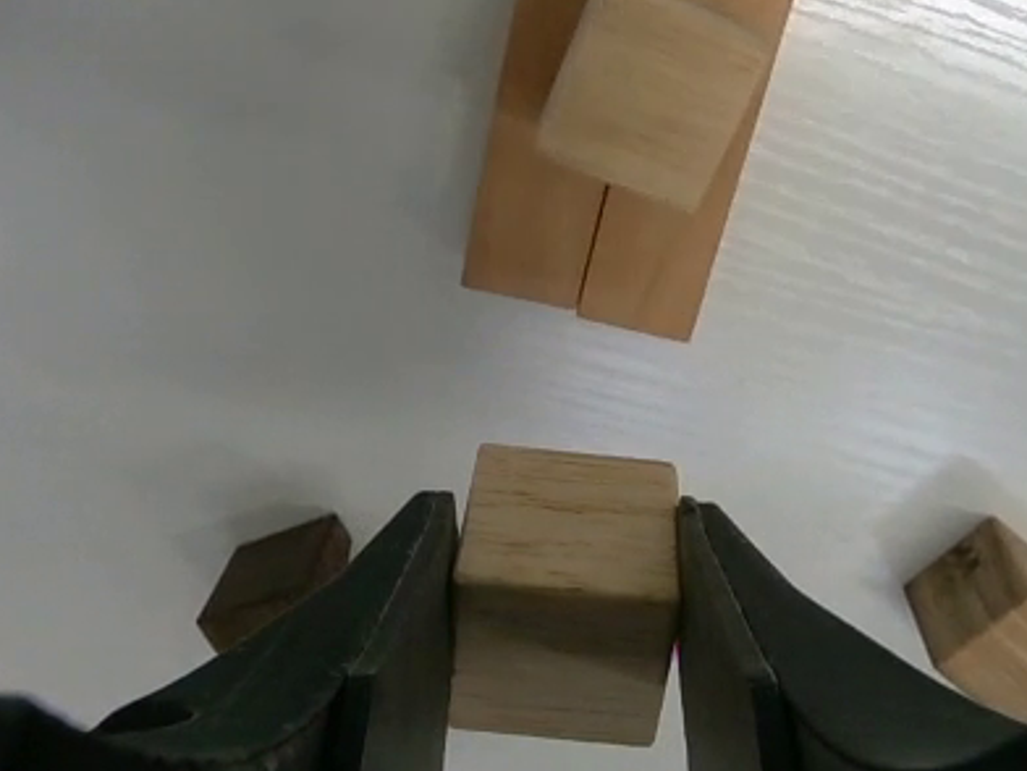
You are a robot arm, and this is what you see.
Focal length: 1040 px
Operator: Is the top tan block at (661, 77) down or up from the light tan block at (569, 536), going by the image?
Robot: Up.
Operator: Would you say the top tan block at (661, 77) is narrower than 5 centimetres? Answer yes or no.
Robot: Yes.
